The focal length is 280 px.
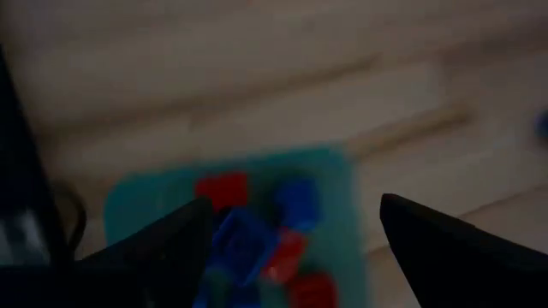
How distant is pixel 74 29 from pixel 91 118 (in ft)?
0.207

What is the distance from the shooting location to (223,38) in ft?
0.677

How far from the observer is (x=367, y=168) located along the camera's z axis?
0.223 m

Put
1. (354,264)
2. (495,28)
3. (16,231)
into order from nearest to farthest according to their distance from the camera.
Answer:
(16,231)
(354,264)
(495,28)

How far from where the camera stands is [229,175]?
0.565 feet

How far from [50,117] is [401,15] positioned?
0.277 m

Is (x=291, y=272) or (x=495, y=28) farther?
(x=495, y=28)

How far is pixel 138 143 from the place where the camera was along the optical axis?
0.646ft

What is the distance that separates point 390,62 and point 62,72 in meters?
0.245

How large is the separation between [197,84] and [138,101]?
43 mm

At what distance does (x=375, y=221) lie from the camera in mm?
223

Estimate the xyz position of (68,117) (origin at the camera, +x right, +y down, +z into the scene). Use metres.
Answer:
(-0.143, -0.027, 0.190)

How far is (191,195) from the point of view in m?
0.201

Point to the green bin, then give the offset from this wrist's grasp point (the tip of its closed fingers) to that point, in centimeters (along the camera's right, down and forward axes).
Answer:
[146,192], offset (-10.2, 0.7, 8.8)

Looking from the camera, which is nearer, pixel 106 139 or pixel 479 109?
pixel 106 139

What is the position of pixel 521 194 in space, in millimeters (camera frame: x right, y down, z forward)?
(219, 34, 245)

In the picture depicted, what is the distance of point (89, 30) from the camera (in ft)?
0.632

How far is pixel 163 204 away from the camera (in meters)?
0.199
